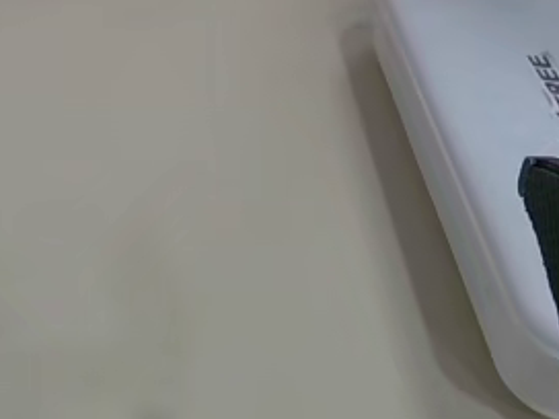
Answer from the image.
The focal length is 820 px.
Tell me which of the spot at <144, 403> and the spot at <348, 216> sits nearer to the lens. spot at <144, 403>
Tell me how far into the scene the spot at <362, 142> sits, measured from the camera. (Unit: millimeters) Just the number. 260
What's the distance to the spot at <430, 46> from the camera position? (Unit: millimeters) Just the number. 250
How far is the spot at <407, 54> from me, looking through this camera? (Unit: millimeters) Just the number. 250
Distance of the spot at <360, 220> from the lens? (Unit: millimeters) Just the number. 234
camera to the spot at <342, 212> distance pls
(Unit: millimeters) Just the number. 236
